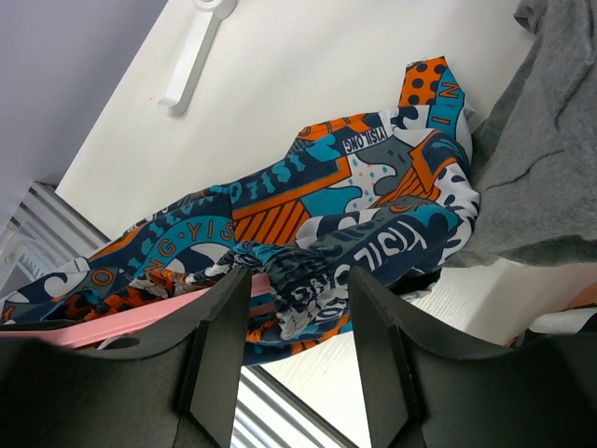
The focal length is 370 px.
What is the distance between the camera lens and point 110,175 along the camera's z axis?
1.840 ft

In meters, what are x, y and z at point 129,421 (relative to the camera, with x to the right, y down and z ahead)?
(-0.026, 0.029, 0.054)

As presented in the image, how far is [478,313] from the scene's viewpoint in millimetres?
401

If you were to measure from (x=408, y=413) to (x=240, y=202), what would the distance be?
0.365 m

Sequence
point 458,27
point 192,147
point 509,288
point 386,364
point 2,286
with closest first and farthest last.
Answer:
point 386,364 < point 509,288 < point 458,27 < point 192,147 < point 2,286

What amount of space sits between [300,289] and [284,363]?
0.331 metres

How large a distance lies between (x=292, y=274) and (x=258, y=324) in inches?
1.29

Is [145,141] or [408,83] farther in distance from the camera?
[145,141]

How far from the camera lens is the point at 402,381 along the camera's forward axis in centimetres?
7.2

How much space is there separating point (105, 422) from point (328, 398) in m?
0.432

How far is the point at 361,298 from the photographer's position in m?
0.120

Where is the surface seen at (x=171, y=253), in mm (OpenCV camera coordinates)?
(-136, 26, 379)

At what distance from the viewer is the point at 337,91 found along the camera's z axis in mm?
475

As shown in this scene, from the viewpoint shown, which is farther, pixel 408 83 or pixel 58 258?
pixel 58 258

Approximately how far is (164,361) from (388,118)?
38.9 centimetres

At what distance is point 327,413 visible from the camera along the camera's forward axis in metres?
0.435

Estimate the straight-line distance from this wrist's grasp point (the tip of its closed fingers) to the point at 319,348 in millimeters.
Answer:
323

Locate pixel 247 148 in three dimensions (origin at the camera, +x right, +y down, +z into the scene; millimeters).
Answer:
(-75, -109, 502)

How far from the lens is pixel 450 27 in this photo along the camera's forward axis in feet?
1.458

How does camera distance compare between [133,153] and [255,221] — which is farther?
[133,153]

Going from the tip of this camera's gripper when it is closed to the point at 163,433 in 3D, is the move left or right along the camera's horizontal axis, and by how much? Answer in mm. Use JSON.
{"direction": "left", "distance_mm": 23}

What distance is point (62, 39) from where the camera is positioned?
19.96 inches

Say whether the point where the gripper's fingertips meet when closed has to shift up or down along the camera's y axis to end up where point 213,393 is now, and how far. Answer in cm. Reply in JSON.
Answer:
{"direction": "down", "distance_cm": 2.1}

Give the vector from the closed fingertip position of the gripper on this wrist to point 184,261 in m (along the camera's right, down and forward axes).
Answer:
(-0.121, 0.016, 0.230)

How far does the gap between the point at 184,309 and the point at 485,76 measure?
45.8 centimetres

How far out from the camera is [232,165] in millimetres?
505

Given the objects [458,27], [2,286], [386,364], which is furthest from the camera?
[2,286]
